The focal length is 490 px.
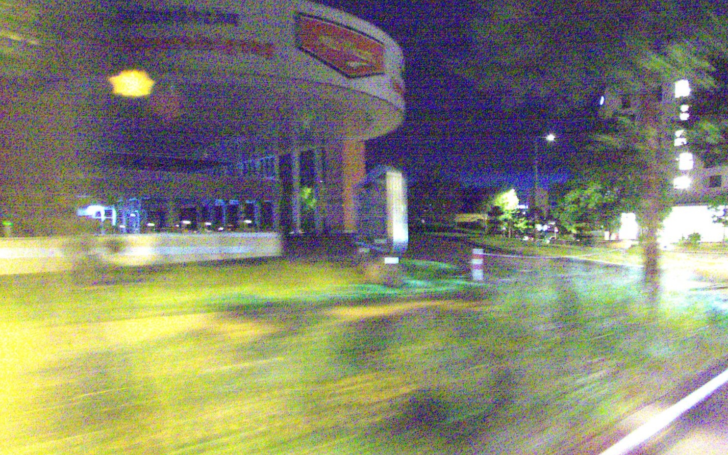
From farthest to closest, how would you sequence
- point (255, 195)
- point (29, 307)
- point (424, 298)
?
point (255, 195)
point (424, 298)
point (29, 307)

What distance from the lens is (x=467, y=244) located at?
3073 centimetres

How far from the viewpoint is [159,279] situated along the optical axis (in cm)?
1086

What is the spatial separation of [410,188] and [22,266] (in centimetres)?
6688

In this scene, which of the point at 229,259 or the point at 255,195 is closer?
the point at 229,259

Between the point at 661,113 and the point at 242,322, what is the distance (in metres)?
7.42

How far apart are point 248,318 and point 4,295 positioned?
14.4 feet

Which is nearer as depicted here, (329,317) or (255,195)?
(329,317)

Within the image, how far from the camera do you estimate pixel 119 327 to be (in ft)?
21.7

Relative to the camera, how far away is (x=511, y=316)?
657 cm

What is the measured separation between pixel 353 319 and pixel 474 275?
767 cm

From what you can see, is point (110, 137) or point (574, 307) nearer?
point (574, 307)

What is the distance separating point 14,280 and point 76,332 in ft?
17.0

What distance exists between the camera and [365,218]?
16.7 meters

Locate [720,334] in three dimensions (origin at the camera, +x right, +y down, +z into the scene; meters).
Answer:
(4.99, 1.44, 6.73)

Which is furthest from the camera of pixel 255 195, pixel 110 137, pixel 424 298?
pixel 255 195

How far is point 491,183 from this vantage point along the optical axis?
74371 millimetres

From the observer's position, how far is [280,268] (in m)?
13.5

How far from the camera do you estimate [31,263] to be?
1214cm

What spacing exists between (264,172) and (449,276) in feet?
181

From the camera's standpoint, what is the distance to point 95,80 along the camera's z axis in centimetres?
261

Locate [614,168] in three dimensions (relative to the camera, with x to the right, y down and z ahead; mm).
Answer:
(28819, -6554, 56155)

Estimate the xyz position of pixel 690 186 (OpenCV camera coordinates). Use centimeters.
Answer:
(3918, -469, 5835)
